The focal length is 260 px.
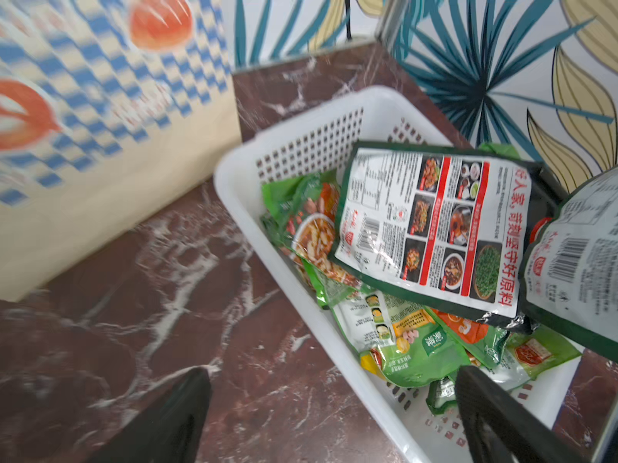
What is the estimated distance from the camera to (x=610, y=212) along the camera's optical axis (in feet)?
0.544

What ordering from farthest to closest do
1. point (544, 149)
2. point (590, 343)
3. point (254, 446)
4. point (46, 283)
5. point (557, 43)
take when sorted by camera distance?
1. point (544, 149)
2. point (557, 43)
3. point (46, 283)
4. point (254, 446)
5. point (590, 343)

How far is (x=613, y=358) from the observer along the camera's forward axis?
15.5cm

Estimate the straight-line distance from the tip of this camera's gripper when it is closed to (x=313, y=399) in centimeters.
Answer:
21.6

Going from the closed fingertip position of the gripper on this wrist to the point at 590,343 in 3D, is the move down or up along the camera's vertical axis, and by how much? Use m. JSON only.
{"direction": "down", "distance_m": 0.026}

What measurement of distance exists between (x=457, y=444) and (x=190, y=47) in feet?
1.286

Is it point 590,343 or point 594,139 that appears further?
point 594,139

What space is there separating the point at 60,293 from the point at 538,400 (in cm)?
46.4

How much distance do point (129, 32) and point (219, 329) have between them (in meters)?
0.251

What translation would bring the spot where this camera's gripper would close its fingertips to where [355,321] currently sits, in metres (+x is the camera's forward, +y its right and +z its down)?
(0.194, 0.045, 0.044)

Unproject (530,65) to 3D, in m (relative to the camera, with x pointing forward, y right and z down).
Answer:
(0.403, 0.374, -0.263)

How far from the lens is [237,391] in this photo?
0.272 meters

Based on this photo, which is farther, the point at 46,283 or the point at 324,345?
the point at 46,283

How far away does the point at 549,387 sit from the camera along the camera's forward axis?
0.697 ft

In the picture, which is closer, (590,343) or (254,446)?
(590,343)

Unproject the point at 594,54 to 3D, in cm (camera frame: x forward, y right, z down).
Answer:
(33.6, 41.2, -24.0)

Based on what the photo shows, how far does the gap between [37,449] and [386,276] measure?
34.3 centimetres

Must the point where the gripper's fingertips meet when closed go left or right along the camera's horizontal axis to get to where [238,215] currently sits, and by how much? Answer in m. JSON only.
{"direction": "left", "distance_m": 0.070}

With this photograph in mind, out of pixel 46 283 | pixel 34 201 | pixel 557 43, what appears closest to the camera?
pixel 34 201

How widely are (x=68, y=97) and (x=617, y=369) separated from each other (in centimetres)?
68.5

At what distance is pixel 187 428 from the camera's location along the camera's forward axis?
0.086 m

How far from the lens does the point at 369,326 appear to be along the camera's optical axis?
0.283 m

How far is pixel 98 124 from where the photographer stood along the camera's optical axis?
0.704ft

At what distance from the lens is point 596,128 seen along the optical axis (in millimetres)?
364

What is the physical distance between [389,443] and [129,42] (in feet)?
1.321

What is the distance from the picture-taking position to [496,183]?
0.903 ft

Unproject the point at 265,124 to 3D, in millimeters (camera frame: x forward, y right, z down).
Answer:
(419, -67, -159)
